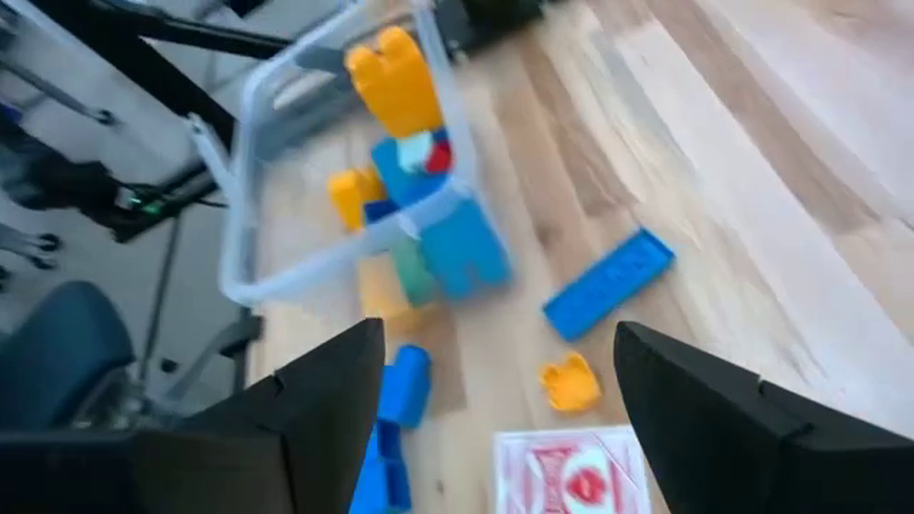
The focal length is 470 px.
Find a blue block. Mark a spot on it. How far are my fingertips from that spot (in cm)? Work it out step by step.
Where the fingertips would meet: at (502, 338), depth ~ 10.9 cm
Blue block: at (633, 264), depth ~ 33.0 cm
Forward = object depth - fingertip depth = 33.0 - 10.9 = 22.1 cm
Right of the fingertips ~ 11.5 cm
Down from the fingertips ~ -1.4 cm
Straight-line distance = sqrt(forward**2 + right**2 + down**2) = sqrt(22.1**2 + 11.5**2 + (-1.4)**2) = 25.0 cm
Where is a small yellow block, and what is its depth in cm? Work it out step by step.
Position in the image: (569, 380)
Edge pixels: (559, 364), (582, 409)
Span in the image = sqrt((582 - 559)**2 + (409 - 364)**2) = 51 px
Real span ~ 3.2 cm
Distance from the camera = focal length * real span / span in the image = 470 * 3.2 / 51 = 29.5 cm
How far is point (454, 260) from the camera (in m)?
0.367
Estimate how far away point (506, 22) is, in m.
0.522
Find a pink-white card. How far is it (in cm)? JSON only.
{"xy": [569, 471], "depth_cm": 28.2}
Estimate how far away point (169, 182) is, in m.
0.703
